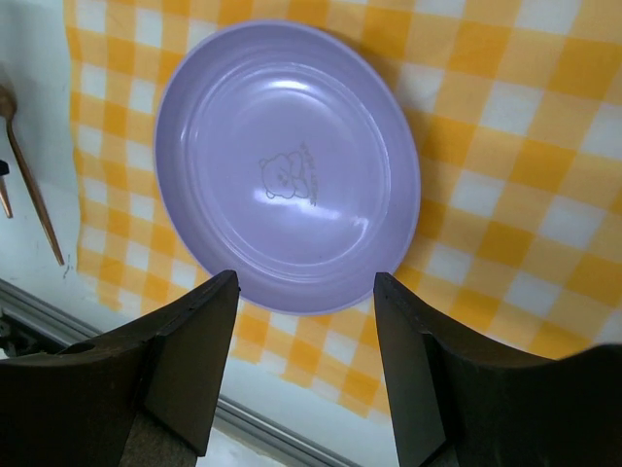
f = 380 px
i need the depth for the purple plate @ (288,167)
The purple plate @ (288,167) has a depth from the camera of 0.272 m.

i need the depth for the cloth @ (506,87)
The cloth @ (506,87) has a depth from the camera of 0.205 m.

i need the depth for the copper spoon @ (31,185)
The copper spoon @ (31,185) has a depth from the camera of 0.407 m.

In this wrist-cam shot, is the copper spoon @ (31,185) on the left or the right side of the fingers?
For alignment with the copper spoon @ (31,185), the direction of travel is left.

